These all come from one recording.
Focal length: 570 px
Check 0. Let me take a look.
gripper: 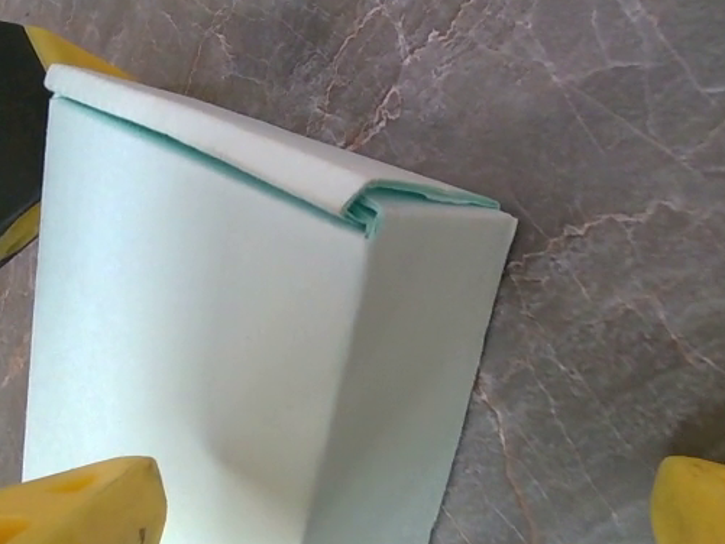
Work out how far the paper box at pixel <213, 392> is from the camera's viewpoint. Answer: ~0.100 m
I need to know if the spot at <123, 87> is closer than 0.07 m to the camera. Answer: no
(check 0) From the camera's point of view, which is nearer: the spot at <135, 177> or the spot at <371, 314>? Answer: the spot at <371, 314>
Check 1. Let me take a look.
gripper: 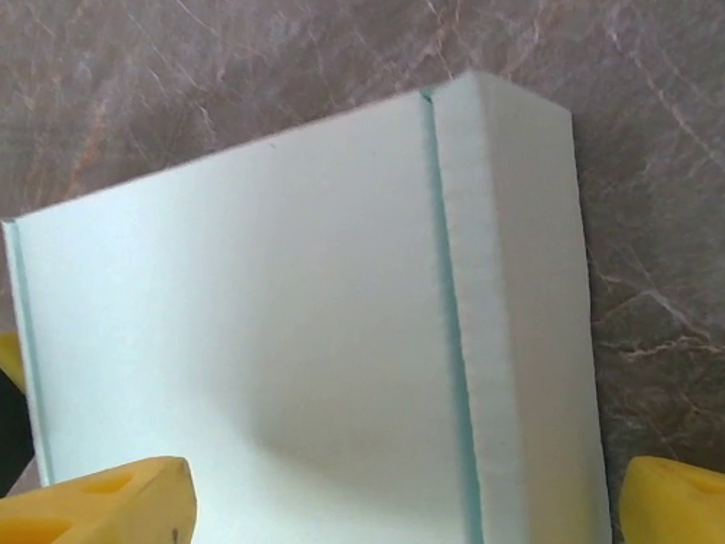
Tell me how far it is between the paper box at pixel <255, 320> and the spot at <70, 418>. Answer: ~0.084 m
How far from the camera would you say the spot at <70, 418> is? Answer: ~0.154 m
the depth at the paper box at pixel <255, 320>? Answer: ~0.101 m
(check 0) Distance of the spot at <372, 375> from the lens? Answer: ~0.086 m
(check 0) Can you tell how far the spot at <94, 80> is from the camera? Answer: ~0.123 m
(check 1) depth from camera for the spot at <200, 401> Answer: ~0.113 m
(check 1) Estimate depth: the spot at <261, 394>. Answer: ~0.101 m
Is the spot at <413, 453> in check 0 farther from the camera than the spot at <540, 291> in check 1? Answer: yes
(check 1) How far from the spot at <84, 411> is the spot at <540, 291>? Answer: ~0.121 m
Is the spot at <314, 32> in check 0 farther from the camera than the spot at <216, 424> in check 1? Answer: yes
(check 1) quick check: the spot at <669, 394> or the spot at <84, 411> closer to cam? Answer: the spot at <669, 394>
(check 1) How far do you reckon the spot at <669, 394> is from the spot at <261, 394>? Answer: ~0.072 m
